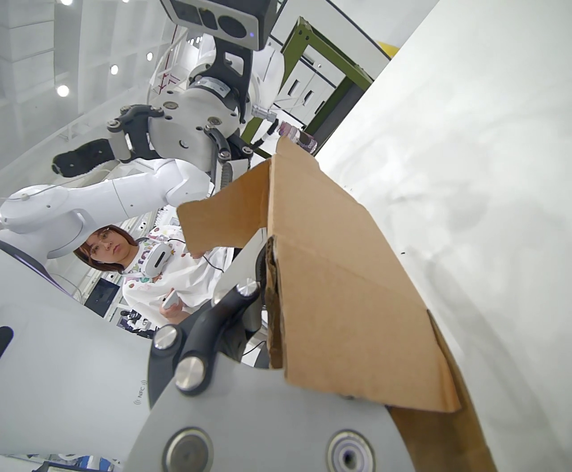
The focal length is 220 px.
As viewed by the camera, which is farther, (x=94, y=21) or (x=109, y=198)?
(x=94, y=21)

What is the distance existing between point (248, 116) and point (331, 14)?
4.113 ft

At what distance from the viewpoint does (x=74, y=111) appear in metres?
3.631

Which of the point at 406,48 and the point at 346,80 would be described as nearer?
the point at 406,48

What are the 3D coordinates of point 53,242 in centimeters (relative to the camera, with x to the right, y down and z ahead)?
(-44.5, 4.0, 37.9)

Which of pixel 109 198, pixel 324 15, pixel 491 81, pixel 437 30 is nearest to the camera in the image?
pixel 491 81

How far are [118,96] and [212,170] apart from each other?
617.7cm

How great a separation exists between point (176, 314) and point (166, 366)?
89.5 centimetres

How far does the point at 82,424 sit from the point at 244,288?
44.8 cm

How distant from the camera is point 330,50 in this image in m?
0.593

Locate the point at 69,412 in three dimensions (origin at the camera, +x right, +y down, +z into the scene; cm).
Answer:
(-31.3, 28.0, 26.3)

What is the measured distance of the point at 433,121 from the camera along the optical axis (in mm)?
264

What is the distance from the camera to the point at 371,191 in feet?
1.066

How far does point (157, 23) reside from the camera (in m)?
4.305

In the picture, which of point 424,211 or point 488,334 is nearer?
point 488,334

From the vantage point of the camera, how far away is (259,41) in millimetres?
129

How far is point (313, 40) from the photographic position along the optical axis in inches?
23.21

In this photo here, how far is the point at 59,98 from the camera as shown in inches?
130.09

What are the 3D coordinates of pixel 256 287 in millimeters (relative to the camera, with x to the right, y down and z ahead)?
(-10, 25, 80)

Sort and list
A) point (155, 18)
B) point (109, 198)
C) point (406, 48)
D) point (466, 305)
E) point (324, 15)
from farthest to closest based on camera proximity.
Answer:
point (155, 18), point (324, 15), point (109, 198), point (406, 48), point (466, 305)

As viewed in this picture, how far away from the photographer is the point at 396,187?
285mm

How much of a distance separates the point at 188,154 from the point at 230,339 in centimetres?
16.3

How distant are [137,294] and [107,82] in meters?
5.354
